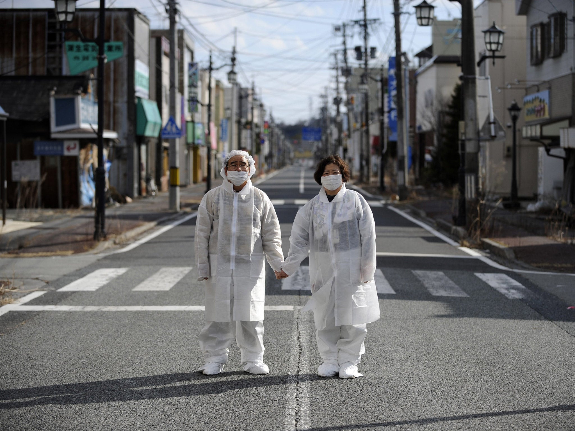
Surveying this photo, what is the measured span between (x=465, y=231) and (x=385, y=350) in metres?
10.4

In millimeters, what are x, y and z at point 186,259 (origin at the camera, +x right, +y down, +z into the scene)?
(-1876, 814, 12969)

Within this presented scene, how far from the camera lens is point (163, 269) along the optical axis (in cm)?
1177

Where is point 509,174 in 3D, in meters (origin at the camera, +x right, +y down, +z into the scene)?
(10.64, -1.99, 33.38)

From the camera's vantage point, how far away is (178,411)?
4.74 m

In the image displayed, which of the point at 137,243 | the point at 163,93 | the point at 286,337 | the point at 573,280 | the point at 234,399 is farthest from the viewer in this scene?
the point at 163,93

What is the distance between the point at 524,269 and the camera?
1206 centimetres

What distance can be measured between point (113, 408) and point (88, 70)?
1131 inches

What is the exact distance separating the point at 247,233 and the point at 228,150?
207 ft

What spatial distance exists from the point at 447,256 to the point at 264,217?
28.4 ft

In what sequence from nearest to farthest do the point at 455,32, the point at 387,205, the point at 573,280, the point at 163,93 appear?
the point at 573,280
the point at 387,205
the point at 163,93
the point at 455,32

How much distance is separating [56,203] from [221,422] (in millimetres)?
22237

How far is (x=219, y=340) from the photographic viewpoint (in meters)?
5.64

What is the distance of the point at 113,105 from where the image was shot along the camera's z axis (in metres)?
32.1

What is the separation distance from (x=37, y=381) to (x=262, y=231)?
214cm

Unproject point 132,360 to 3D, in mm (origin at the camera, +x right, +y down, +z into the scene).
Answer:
(-1359, 1280, 6117)

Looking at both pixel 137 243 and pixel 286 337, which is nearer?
pixel 286 337

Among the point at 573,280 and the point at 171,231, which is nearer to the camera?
the point at 573,280

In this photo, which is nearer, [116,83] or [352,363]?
[352,363]

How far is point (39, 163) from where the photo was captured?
80.1 feet

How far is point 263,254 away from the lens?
566 cm

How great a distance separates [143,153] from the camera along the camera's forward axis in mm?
33688

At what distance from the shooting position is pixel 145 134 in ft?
106
